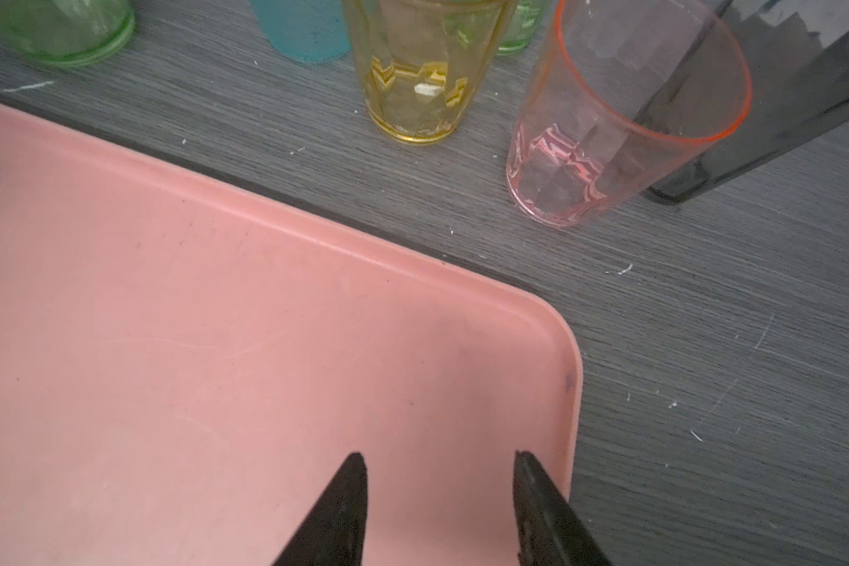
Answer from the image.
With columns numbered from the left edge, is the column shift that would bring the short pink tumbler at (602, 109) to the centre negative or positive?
Negative
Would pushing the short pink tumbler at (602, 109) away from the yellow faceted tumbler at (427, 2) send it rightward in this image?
Yes
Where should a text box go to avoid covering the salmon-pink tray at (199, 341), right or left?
Right
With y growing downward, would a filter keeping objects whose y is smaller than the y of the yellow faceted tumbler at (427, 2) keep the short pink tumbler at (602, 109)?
No
